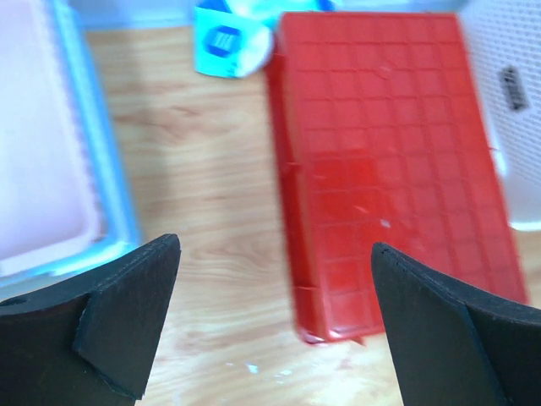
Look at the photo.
Is it the red container at (380, 169) or the spot at (36, 349) that's farther from the camera?
[1] the red container at (380, 169)
[2] the spot at (36, 349)
1
Is it the spot at (53, 34) or the teal packet at (226, 38) that's farther from the camera?
[1] the spot at (53, 34)
[2] the teal packet at (226, 38)
2
Is it the spot at (450, 298) or the spot at (62, 263) that's farther from the camera?
[1] the spot at (62, 263)
[2] the spot at (450, 298)
1
dist the spot at (53, 34) to the red container at (380, 169)?
[1] 52.0 cm
[2] 22.8 cm
[3] 34.4 cm
3
Range to the spot at (204, 338)?
[1] 39.8 cm
[2] 9.2 cm
[3] 82.9 cm
[4] 19.1 cm
1
From the viewpoint of this shot, is the spot at (363, 196) under 27 cm away?
[1] Yes
[2] No
2
How far does the spot at (481, 263) lie from the point of view of this shot?
[1] 18.0 cm
[2] 183.5 cm
[3] 84.6 cm
[4] 39.0 cm
4
